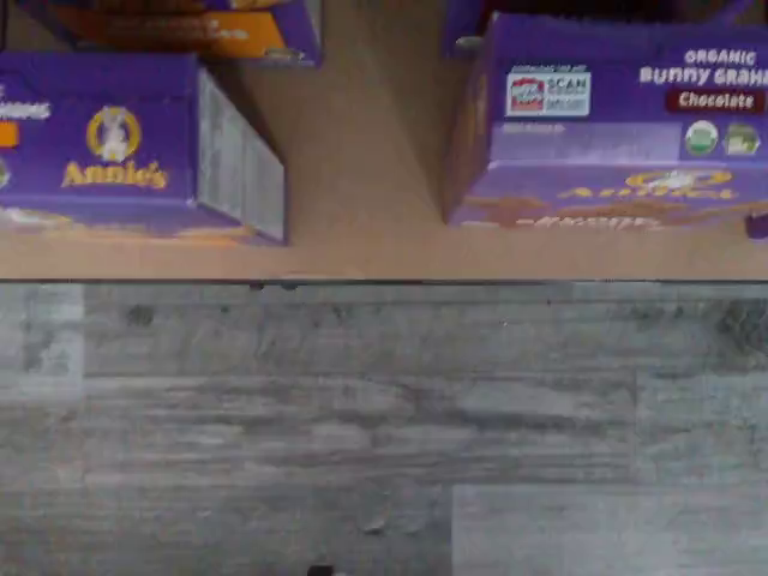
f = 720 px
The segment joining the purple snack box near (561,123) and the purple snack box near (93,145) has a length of fourteen centimetres.
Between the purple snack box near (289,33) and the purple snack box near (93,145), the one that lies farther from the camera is the purple snack box near (289,33).
